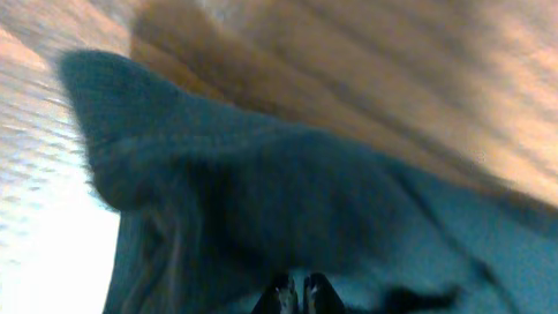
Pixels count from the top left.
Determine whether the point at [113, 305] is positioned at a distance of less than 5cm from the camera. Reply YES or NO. NO
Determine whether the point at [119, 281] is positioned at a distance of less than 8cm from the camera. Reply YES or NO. NO
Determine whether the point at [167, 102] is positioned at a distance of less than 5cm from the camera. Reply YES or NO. NO
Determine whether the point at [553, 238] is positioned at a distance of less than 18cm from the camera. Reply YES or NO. YES
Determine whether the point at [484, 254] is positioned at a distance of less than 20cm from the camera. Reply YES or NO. YES
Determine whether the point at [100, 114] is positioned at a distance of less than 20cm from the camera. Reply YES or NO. YES
